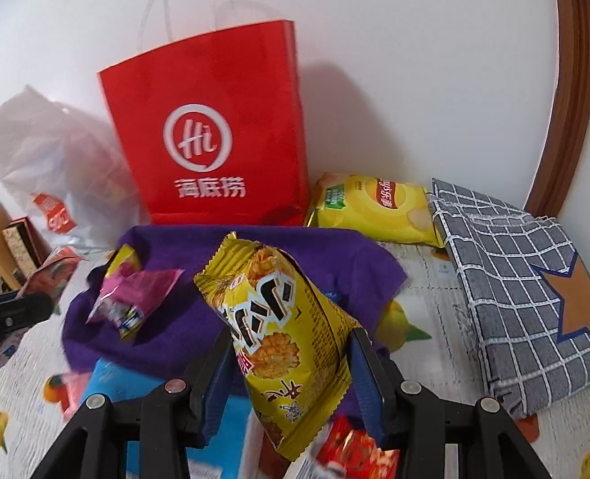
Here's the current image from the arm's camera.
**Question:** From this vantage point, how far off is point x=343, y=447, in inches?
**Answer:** 6.4 in

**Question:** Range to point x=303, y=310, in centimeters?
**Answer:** 8.6 cm

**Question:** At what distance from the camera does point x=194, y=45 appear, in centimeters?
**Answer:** 20.6 cm

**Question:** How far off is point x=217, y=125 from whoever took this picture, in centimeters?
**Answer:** 26.7 cm

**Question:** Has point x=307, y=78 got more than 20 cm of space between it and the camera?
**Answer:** Yes

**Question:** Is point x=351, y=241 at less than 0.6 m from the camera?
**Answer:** Yes

